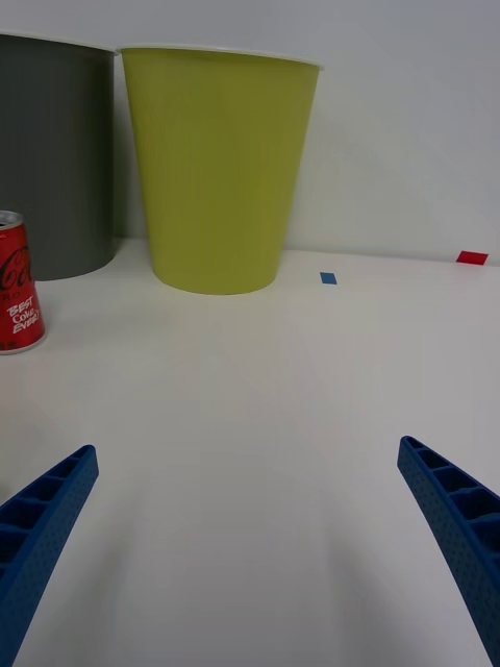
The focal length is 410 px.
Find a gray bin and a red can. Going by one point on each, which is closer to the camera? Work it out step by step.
Gray bin: pixel (53, 157), depth ≈ 39.5 cm
Red can: pixel (18, 282), depth ≈ 31.0 cm
Compare the depths: 31.0 < 39.5
Closer: red can
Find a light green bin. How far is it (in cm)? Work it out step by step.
Position in the image: (216, 172)
Edge pixels: (199, 293), (220, 52)
Apparent size = √((220 - 199)² + (293 - 52)²) = 242 px
Real size ≈ 22.5 cm
Distance = focal length × real size / apparent size = 410 × 22.5 / 242 = 38.1 cm
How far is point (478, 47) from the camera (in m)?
0.474
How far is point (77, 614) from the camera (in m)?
0.175
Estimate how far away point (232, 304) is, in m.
0.442
